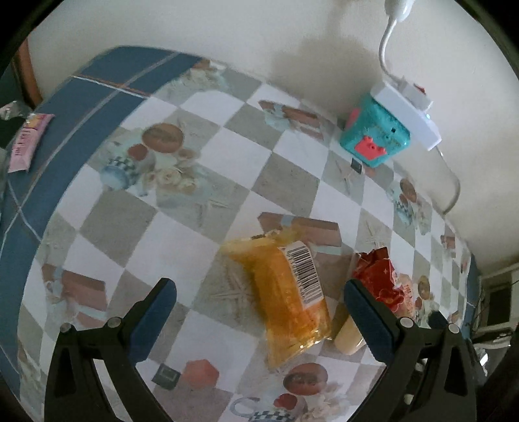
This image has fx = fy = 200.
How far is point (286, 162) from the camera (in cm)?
21.8
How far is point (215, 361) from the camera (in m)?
0.136
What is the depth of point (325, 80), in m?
0.234
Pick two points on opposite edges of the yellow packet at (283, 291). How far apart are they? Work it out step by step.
Physical span ≈ 5.0 cm
Edge pixels: (257, 302), (318, 277)
Span in pixels = √((318 - 257)² + (302 - 277)²) = 66 px
